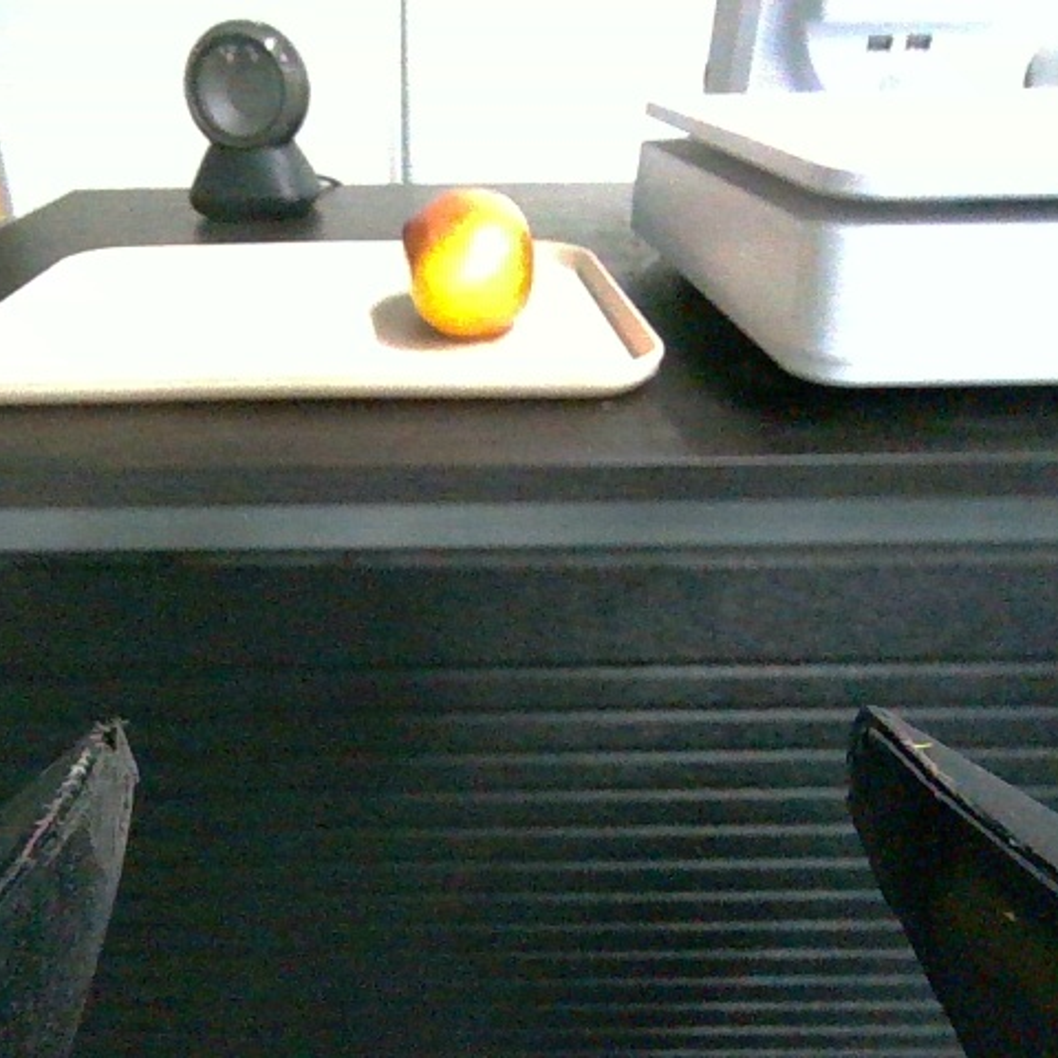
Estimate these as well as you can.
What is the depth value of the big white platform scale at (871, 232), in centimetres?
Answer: 29.3 centimetres
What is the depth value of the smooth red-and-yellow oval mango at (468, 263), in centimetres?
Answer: 39.0 centimetres
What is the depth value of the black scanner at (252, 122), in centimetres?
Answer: 66.1 centimetres
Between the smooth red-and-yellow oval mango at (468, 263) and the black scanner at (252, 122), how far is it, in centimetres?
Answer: 36.2 centimetres
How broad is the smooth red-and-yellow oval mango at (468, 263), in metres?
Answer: 0.056 metres
